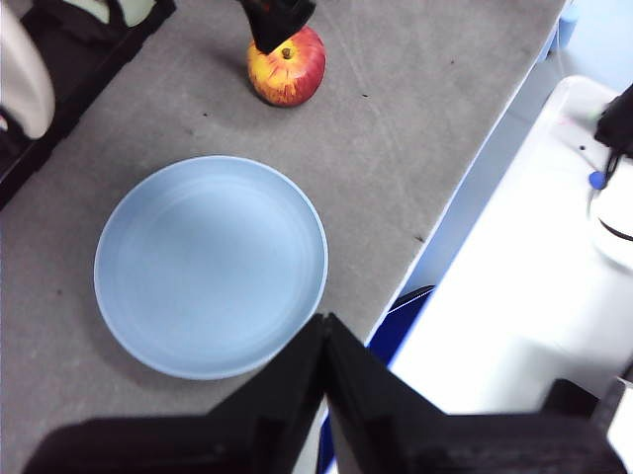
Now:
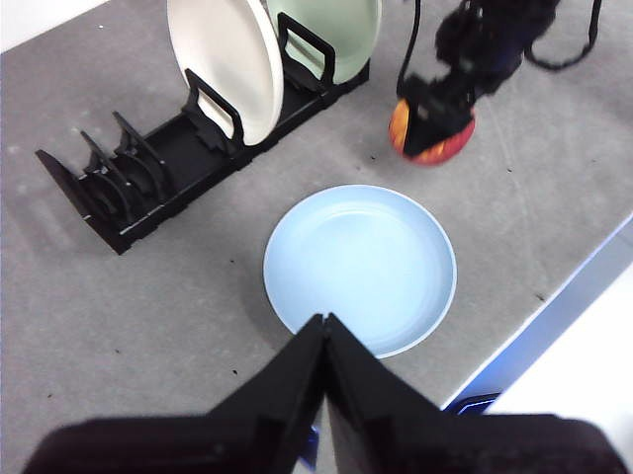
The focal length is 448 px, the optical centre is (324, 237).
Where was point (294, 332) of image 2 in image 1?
[155, 362]
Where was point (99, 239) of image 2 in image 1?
out of view
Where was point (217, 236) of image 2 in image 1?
[32, 265]
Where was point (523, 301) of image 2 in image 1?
[403, 247]
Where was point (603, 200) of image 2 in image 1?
[469, 108]
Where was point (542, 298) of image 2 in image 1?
[421, 239]
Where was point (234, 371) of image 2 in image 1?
hidden
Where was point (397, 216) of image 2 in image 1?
[248, 185]
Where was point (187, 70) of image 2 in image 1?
out of view
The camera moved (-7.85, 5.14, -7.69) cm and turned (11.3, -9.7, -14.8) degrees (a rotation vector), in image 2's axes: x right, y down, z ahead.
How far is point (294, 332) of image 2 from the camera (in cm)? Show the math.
In image 1: (155, 362)
Lens distortion: small
Corrected for the turn = (155, 362) rotated by (-11.3, 9.7, 14.8) degrees = (191, 413)
Disparity in x = 191 − 294 = -103 px
Pixels from centre = 191 − 324 = -133 px
Depth = (focal length × move right − pixels from centre × move ahead) / disparity = (448 × (-7.85) − (-133) × (-7.69)) / (-103) = (-3516.8 − 1022.77) / (-103) = -4539.57 / (-103) = 44.1 cm
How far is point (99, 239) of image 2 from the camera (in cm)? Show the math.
In image 1: out of view, so can't triangulate
Depth ≈ 52.8 cm
